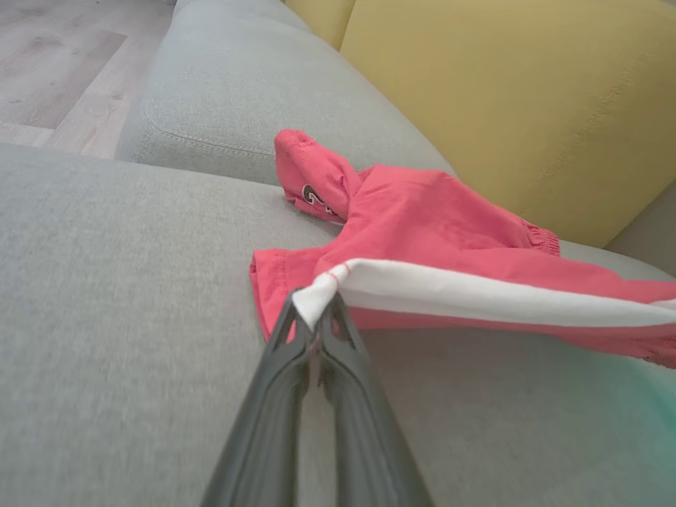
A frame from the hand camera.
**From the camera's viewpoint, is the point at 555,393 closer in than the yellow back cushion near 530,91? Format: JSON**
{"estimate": true}

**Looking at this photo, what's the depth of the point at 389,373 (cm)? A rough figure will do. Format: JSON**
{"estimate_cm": 18}

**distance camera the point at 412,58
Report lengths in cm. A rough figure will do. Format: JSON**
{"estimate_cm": 91}

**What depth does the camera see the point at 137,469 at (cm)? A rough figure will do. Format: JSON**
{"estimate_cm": 11}

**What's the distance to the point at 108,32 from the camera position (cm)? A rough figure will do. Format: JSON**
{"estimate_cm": 170}

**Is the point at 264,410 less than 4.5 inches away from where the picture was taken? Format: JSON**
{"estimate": true}

